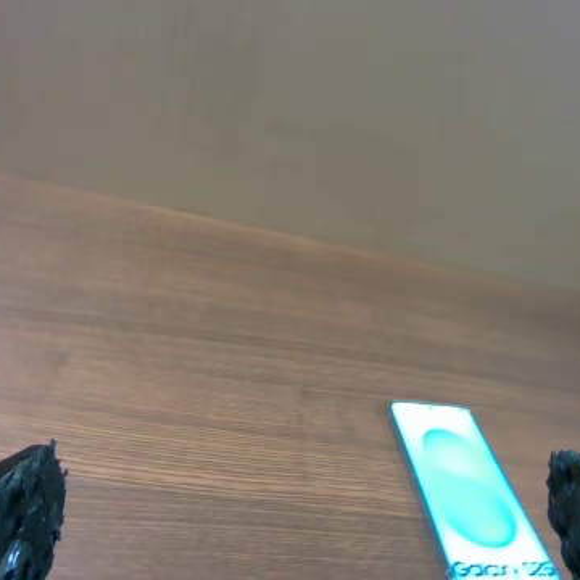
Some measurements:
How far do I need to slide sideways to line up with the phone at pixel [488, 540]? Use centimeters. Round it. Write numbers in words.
right: ten centimetres

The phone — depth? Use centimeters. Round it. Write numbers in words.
thirty-one centimetres

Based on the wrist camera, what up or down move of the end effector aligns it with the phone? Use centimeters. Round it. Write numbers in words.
down: twenty centimetres

